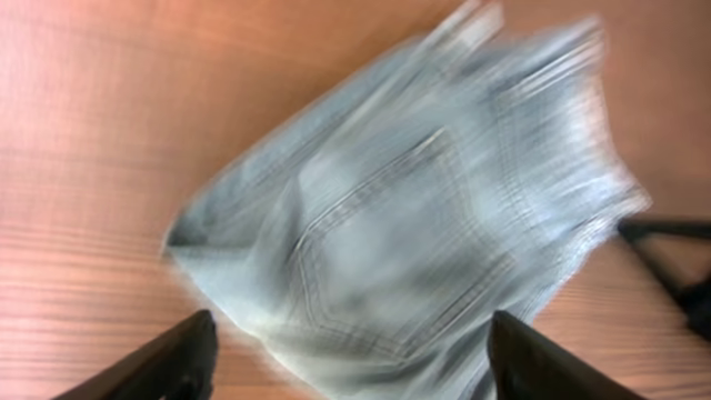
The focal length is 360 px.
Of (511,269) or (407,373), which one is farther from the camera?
(511,269)

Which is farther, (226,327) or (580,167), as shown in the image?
(580,167)

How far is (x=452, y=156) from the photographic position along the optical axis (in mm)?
266

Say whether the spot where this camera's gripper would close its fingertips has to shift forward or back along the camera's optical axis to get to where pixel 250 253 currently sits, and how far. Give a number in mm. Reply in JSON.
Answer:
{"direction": "forward", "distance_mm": 134}

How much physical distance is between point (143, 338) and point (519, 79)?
12.39 inches

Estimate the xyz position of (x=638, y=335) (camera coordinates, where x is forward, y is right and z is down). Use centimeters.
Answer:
(37.6, 29.7, 14.1)

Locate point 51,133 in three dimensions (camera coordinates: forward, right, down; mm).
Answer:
(185, -159, -35)

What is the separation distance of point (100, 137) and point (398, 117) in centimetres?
17.7

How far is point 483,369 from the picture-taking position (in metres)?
0.305

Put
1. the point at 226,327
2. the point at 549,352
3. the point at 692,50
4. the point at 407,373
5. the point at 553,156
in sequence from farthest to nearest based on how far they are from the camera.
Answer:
1. the point at 692,50
2. the point at 553,156
3. the point at 407,373
4. the point at 226,327
5. the point at 549,352

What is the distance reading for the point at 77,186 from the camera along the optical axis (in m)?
0.193

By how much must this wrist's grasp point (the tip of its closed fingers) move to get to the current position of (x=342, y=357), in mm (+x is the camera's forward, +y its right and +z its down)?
(164, -9, 79)

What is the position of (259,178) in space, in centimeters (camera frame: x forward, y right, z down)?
(22.3, -6.0, -1.4)

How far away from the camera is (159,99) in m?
0.199

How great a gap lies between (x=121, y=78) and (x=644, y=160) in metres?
0.425

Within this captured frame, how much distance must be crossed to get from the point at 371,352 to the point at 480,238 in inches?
4.79

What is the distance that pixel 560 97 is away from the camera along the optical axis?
0.956 ft

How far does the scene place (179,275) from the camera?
217 mm

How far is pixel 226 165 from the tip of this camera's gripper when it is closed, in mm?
154

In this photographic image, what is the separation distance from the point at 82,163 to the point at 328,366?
199 millimetres

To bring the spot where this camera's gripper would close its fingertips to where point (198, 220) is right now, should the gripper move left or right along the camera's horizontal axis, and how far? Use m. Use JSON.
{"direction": "left", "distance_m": 0.094}

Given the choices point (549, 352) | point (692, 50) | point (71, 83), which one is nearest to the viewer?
point (549, 352)

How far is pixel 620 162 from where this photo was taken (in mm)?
327

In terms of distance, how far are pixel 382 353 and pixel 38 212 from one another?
0.747 ft

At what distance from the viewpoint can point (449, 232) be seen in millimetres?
276

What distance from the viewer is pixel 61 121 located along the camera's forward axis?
186 mm

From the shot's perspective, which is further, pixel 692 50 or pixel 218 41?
pixel 692 50
